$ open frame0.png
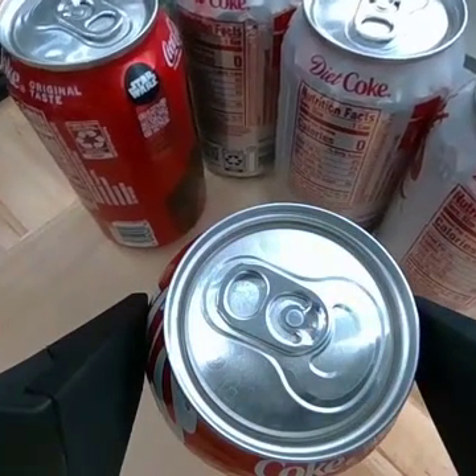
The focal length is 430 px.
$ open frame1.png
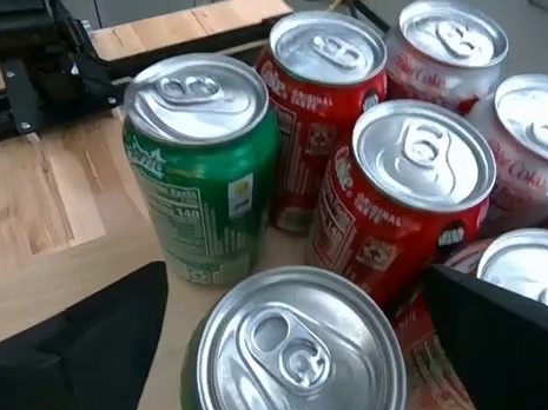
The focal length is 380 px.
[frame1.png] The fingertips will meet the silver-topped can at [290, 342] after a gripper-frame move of 0.5 cm to the left, 1.2 cm down and 1.4 cm back.
